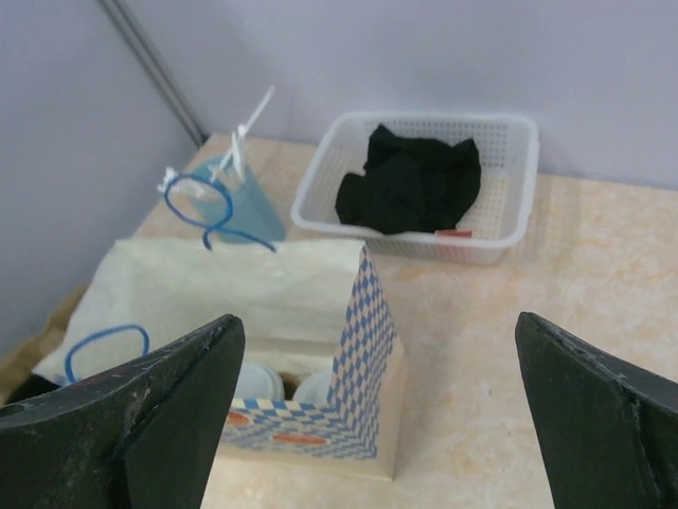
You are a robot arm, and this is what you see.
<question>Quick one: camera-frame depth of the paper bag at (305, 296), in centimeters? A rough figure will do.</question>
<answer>52 centimeters</answer>
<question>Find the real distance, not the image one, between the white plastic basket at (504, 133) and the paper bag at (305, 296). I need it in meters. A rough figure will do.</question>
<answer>0.44 meters</answer>
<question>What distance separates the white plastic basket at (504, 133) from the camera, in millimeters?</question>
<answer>751 millimeters</answer>
